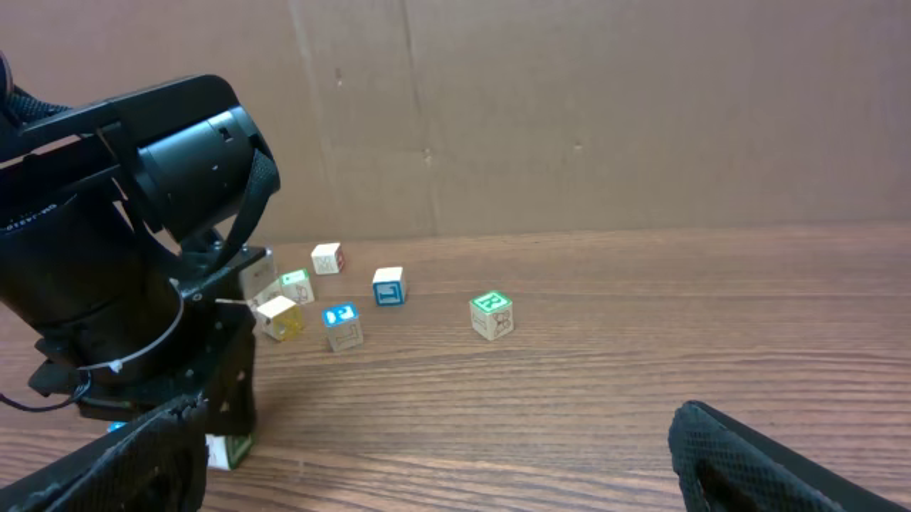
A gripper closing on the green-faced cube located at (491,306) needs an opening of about 4.0 cm.
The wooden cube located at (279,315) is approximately 4.0 cm in width.
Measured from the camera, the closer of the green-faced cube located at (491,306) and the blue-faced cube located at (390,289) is the green-faced cube.
